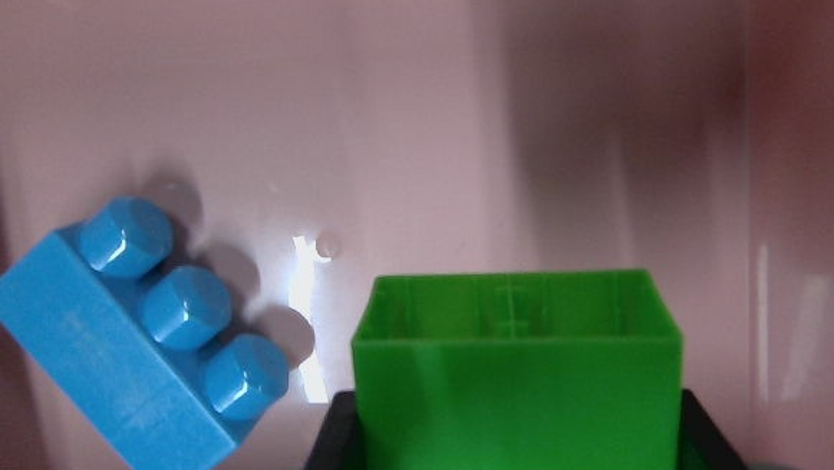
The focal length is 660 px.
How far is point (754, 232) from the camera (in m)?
0.236
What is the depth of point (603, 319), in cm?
15.2
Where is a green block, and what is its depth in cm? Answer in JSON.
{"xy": [511, 387], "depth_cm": 12.9}
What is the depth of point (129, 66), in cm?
24.6
